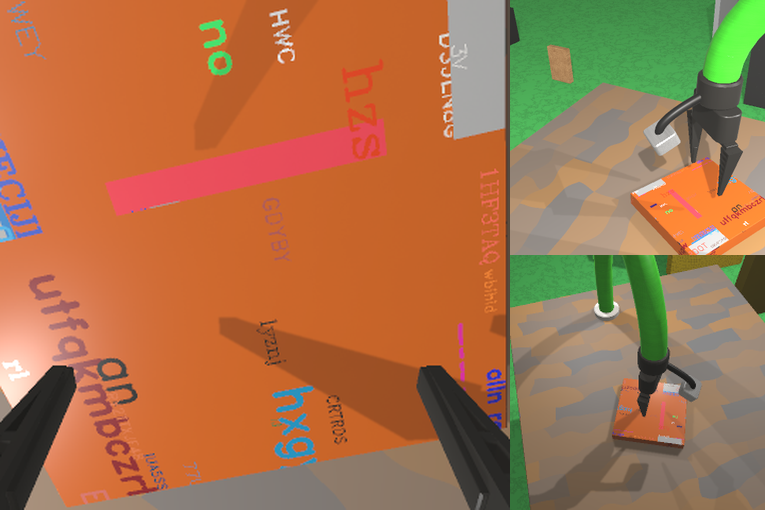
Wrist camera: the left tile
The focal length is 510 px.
### How far away from the viewer does the surface at (130, 223) sit? Report lengths in inches. Just the number.
6.2

### Estimate the camera's range to the box seen at (203, 214). Report lengths in inches. Just the number.
6.2

### How far away from the viewer does the surface at (223, 452) sit? Report lengths in inches. Just the number.
7.9

### Q: distance between the box seen at (203, 214) and the surface at (105, 415)? Report lengths in inches. Just the number.
3.5

### Is the surface at (96, 124) at a shallower depth than the surface at (466, 387)? (yes/no)
Yes

### Estimate how far from the lens the surface at (101, 493) is. Report lengths in inches. Just the number.
8.2

### Which is at less depth: the surface at (189, 92) or the surface at (105, 415)?
surface at (189, 92)

